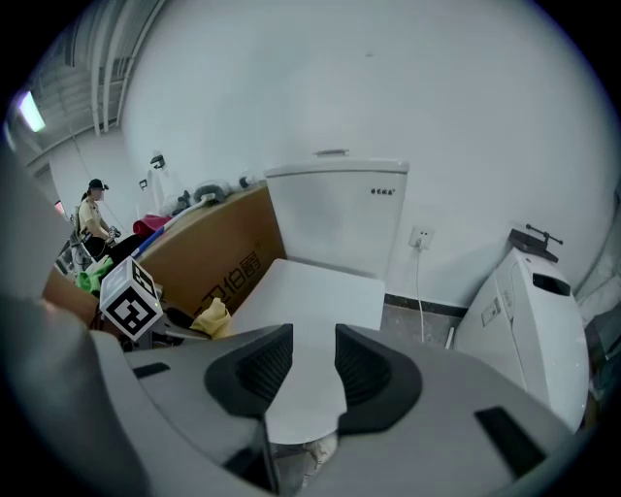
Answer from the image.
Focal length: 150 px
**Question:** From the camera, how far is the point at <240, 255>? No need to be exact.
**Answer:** Around 48 centimetres.

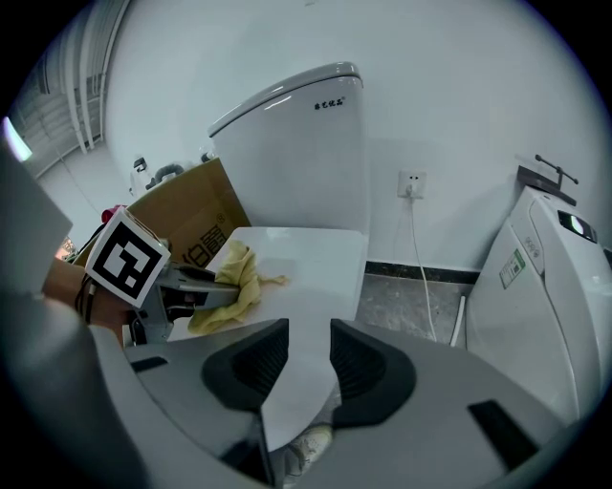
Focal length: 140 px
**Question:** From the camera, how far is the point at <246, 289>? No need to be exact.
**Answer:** Around 21 centimetres.

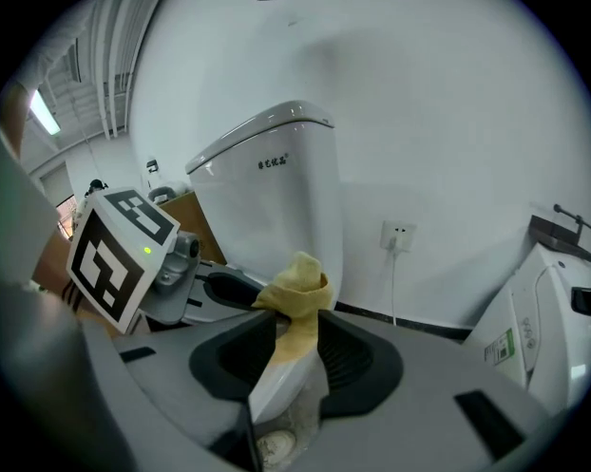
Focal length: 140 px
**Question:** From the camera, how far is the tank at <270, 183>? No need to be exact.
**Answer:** Around 20 centimetres.

